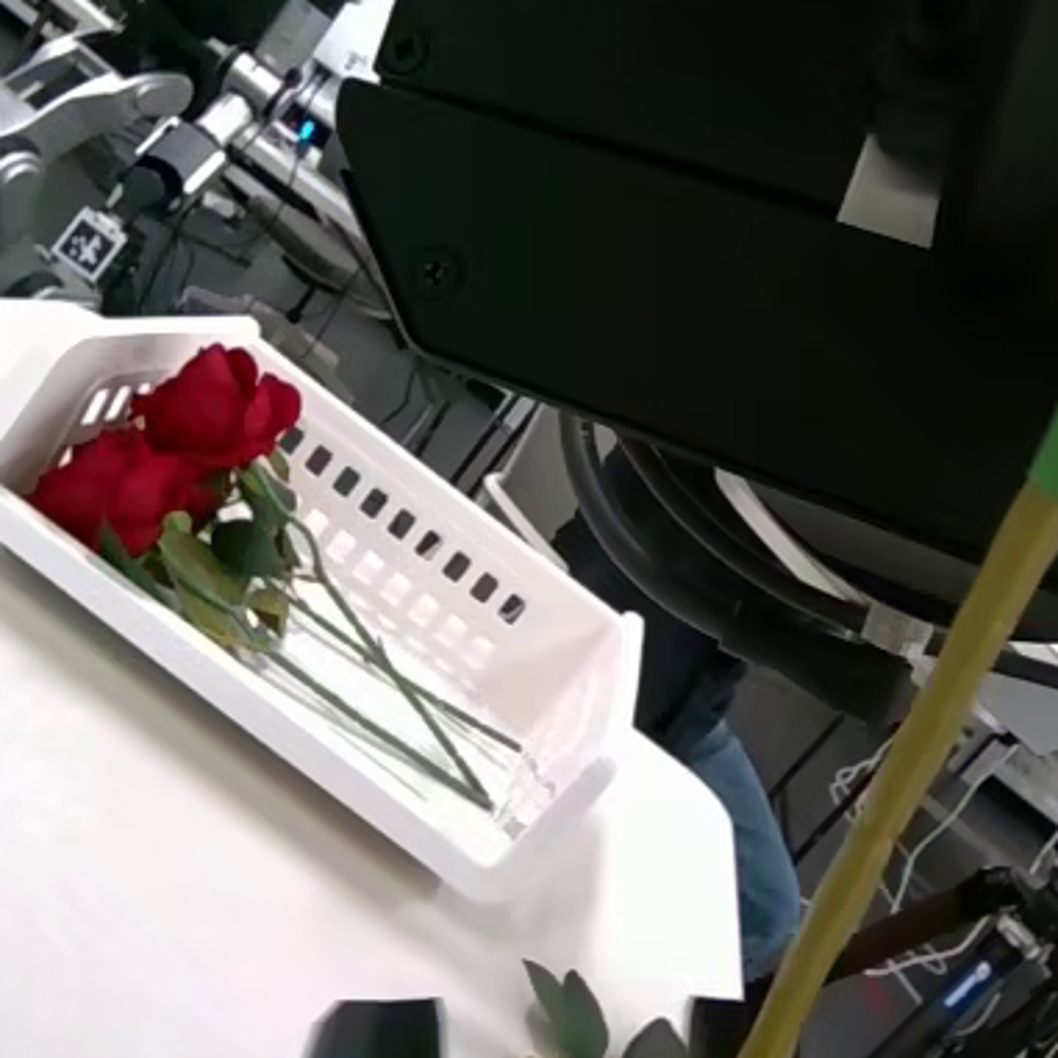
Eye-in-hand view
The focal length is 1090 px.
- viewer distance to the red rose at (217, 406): 601 millimeters
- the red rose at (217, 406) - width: 74 millimeters
